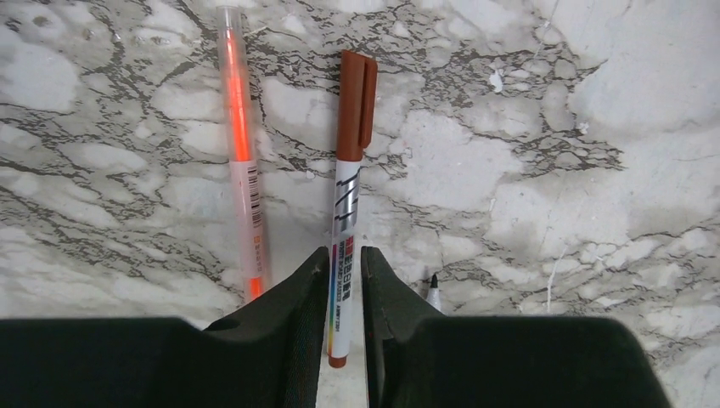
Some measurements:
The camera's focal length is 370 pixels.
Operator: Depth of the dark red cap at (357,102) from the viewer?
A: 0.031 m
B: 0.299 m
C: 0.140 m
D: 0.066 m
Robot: C: 0.140 m
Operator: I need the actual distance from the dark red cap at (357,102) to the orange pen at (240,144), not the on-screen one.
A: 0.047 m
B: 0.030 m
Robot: A: 0.047 m
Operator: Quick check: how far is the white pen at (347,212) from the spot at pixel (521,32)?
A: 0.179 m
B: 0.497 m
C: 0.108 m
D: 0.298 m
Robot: C: 0.108 m
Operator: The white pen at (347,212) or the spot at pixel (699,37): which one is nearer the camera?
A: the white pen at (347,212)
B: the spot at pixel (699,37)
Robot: A: the white pen at (347,212)
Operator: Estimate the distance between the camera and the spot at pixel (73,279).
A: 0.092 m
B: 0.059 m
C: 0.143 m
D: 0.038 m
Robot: C: 0.143 m
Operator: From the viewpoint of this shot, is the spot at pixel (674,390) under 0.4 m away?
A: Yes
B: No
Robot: A: Yes
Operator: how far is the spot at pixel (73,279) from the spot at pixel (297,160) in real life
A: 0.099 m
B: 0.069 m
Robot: A: 0.099 m
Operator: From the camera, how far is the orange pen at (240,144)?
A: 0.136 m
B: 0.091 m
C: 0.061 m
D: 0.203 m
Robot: A: 0.136 m
